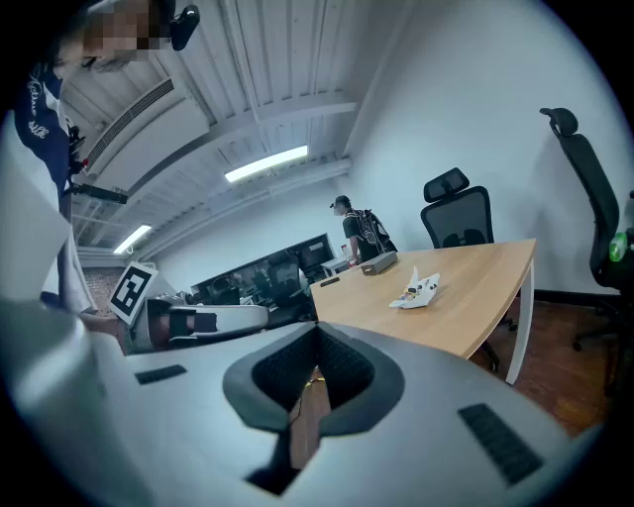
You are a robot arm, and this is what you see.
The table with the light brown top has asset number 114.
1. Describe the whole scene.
A wide-angle view shows an office-like room with white walls, a ribbed ceiling and strip lights. A light wooden table with a few items on it stands near black mesh chairs, and a person wearing a backpack is in the background. Another person is close to the camera on the left, and dark gripper jaws are at the bottom.
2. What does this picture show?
It shows a gripper's view of an office-like room with a wooden table, black chairs and two people.
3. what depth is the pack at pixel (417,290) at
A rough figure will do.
I'd estimate 0.4 m.
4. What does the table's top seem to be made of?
It seems to be made of light-coloured wood or a wood-look board.
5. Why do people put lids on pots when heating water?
A lid traps heat and steam, so the water boils faster.
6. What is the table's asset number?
It's 114.
